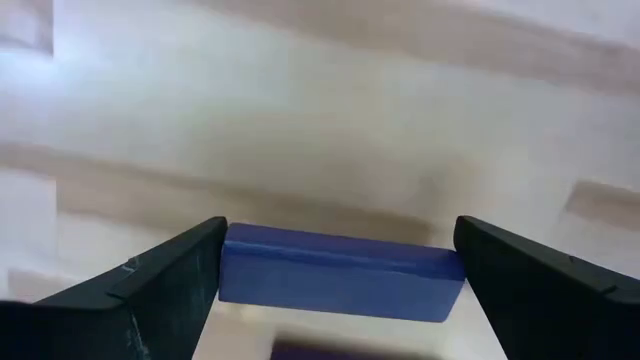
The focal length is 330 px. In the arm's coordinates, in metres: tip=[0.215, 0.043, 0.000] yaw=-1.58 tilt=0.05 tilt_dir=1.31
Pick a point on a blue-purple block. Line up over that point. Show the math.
Blue-purple block: at (340, 274)
Going straight down, the gripper lands at: (350, 233)
Error right in the image ~ -0.003 m
Error up in the image ~ -0.006 m
Image right, in the arm's axes = (cos(yaw), sin(yaw)) = (cos(-1.58), sin(-1.58)) = (-0.009, -1.000)
Image up, in the arm's axes = (-sin(yaw), cos(yaw)) = (1.000, -0.009)
Move = error right * image right + error up * image up = -0.003 * (-0.009, -1.000) + (-0.006) * (1.000, -0.009) = (-0.006, 0.003) m
New position = tip + move = (0.215, 0.043) + (-0.006, 0.003) = (0.209, 0.046) m
Distance to move = sqrt((-0.006)**2 + 0.003**2) = 0.007 m
Lined up to begin with (within 0.02 m)? 0.007 < 0.02, so yes
